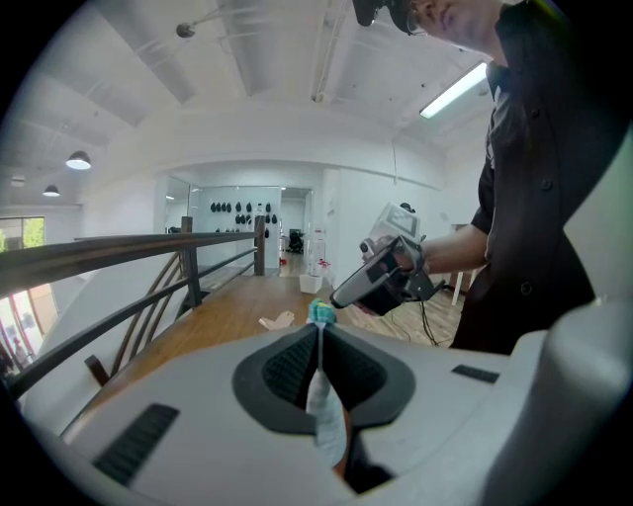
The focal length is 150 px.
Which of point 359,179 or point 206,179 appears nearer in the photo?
point 359,179

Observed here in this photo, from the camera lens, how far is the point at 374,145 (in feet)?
7.256

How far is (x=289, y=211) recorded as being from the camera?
6637mm

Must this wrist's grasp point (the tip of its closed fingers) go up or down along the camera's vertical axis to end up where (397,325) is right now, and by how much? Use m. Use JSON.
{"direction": "down", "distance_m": 0.879}

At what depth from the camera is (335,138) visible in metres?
2.110

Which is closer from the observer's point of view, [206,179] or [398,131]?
[398,131]

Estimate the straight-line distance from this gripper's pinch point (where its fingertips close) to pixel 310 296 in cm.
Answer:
61.3

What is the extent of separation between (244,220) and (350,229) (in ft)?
9.867

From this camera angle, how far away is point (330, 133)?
2.090 m

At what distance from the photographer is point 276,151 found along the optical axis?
2.005 metres

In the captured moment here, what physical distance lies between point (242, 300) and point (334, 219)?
2.219m

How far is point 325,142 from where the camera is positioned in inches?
82.51

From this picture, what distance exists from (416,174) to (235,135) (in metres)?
3.290

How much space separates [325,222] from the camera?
3333mm

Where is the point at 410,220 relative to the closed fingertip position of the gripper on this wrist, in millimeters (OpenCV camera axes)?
(143, -102, 107)

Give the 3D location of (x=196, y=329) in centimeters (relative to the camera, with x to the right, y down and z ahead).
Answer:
(-38.3, 25.1, 36.0)

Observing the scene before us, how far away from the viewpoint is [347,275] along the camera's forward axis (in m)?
2.451

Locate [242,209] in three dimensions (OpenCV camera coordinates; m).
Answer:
(-2.089, -1.158, 3.818)

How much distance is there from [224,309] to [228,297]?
0.359ft

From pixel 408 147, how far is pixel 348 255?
96.44 inches

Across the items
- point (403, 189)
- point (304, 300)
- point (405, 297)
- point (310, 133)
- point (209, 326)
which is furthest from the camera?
point (403, 189)

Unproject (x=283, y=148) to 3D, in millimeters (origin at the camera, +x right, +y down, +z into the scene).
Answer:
(-533, -1578, 2014)

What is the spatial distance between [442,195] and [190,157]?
4.893 meters

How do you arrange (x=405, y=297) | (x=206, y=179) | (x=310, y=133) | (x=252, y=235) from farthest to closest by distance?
(x=206, y=179)
(x=310, y=133)
(x=252, y=235)
(x=405, y=297)

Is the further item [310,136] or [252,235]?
[310,136]

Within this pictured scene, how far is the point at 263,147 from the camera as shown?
196.9cm

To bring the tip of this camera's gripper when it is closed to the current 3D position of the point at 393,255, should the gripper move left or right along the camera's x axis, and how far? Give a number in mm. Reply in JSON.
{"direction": "right", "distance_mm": 101}
